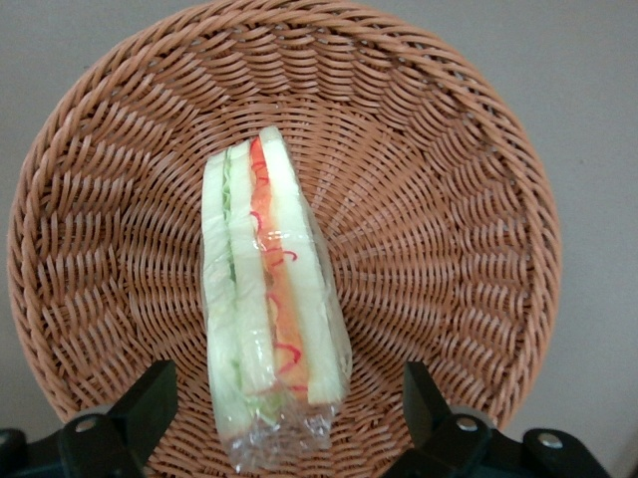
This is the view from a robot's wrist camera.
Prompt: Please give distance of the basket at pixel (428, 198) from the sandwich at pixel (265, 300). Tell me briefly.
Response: Best guess: 13.6 cm.

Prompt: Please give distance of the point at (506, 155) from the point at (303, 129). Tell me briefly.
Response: Best guess: 11.5 cm.

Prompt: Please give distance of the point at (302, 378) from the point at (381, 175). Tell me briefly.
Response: Best guess: 14.1 cm.

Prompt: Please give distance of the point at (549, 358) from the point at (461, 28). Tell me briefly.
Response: Best guess: 23.3 cm.

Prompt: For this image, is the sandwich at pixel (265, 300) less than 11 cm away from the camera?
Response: No.

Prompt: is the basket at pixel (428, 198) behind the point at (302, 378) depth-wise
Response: Yes.

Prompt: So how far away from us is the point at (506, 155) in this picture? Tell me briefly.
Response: 19.3 cm.

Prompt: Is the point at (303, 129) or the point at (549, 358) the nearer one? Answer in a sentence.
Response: The point at (303, 129) is in front.

